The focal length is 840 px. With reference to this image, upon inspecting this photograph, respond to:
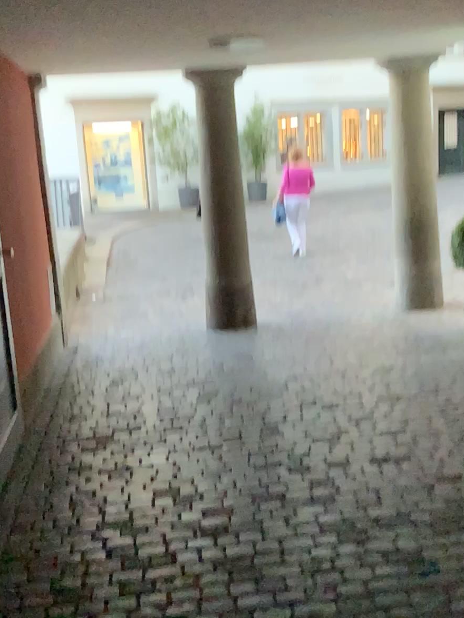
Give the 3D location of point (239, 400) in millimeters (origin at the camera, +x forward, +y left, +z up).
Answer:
(4640, -44, -505)

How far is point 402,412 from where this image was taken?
421 centimetres

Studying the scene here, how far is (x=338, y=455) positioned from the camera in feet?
12.1

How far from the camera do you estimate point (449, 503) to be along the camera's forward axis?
315cm

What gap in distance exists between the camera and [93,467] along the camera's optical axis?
150 inches

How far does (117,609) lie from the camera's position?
2577 millimetres

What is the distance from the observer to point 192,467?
12.1 ft

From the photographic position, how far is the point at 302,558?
111 inches

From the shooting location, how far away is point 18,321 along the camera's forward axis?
194 inches

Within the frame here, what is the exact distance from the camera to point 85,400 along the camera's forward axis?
4.93 metres
